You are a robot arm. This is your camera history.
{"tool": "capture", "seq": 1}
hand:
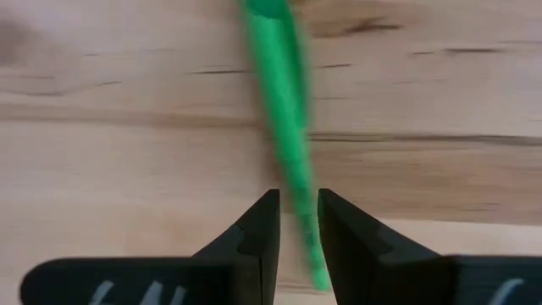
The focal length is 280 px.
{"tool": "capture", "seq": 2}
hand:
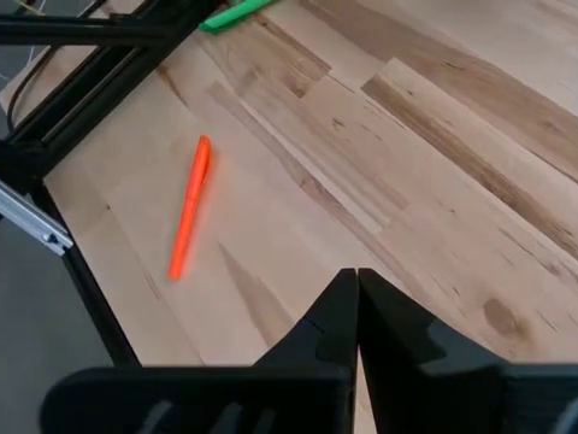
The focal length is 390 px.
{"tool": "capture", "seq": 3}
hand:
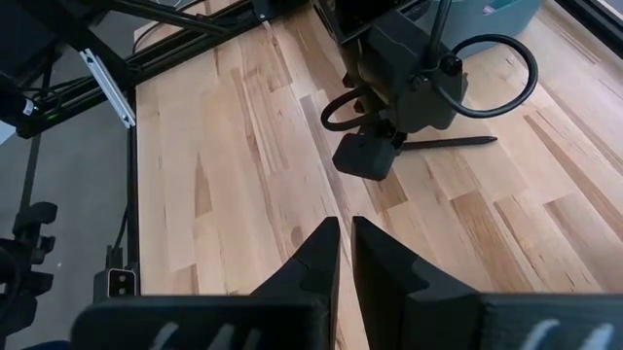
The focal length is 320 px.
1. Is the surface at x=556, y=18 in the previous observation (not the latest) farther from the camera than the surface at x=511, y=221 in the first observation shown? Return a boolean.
True
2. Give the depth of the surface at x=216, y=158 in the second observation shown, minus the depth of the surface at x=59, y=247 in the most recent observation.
-129.3 centimeters
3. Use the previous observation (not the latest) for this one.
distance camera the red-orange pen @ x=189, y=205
38.0 centimeters
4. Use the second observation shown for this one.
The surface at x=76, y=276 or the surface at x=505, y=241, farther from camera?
The surface at x=76, y=276
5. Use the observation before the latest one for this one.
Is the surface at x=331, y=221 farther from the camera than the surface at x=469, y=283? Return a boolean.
True
